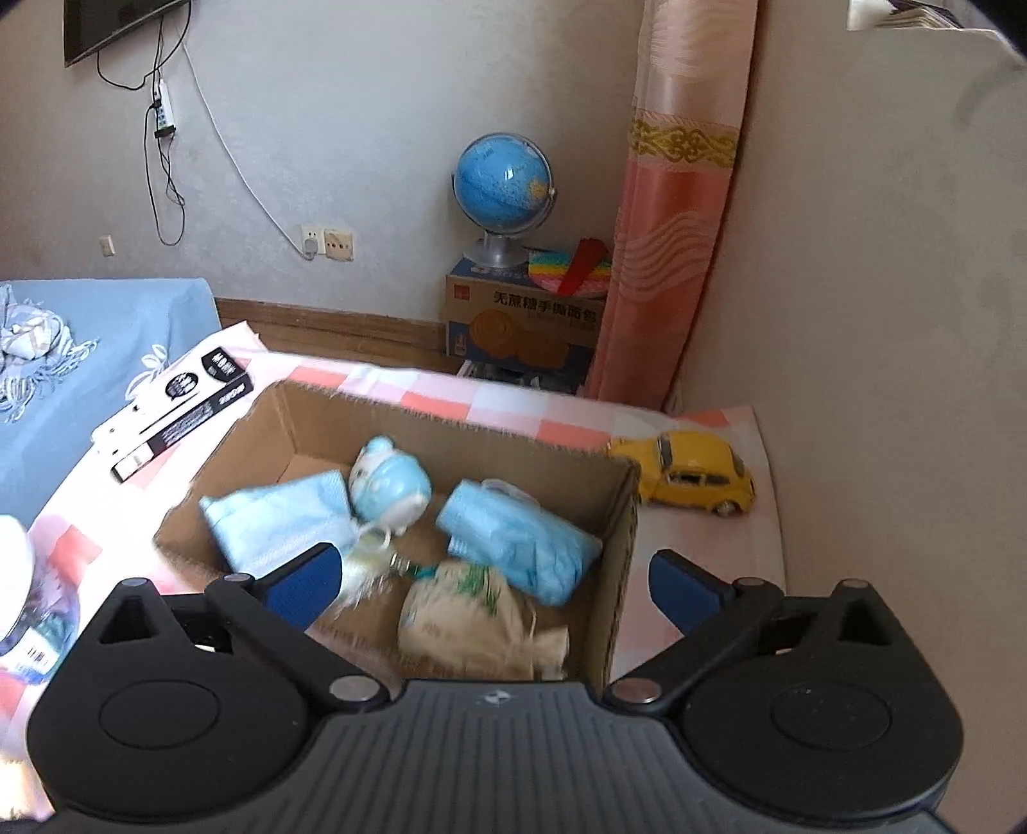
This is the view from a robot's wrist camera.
In the camera image, which way should you move to go from the blue plush toy near (389, 485) toward the yellow toy car near (690, 469), left or right? right
Is the yellow toy car near (690, 469) lost if only the left half of the frame is kept? yes
